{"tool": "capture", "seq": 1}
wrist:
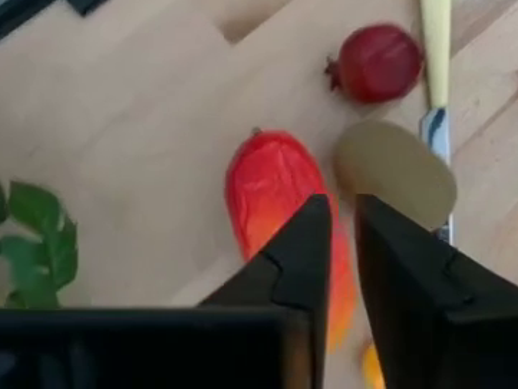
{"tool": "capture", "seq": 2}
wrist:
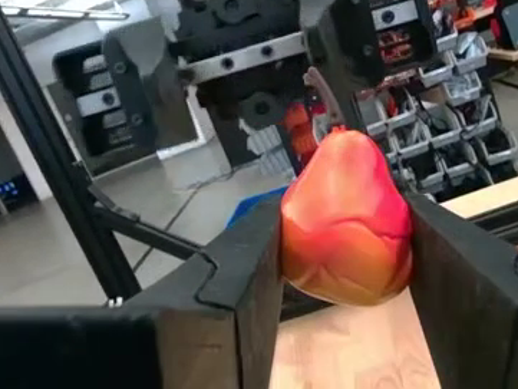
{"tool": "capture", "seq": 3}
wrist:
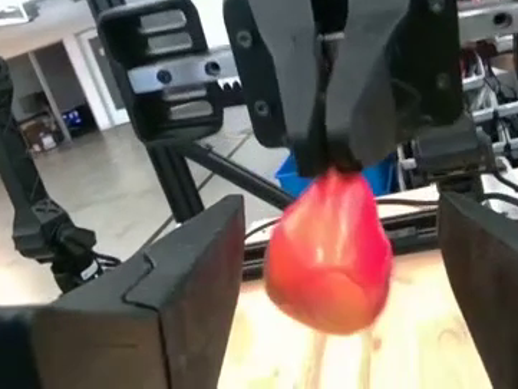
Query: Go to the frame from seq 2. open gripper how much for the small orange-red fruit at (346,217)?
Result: 2.7 cm
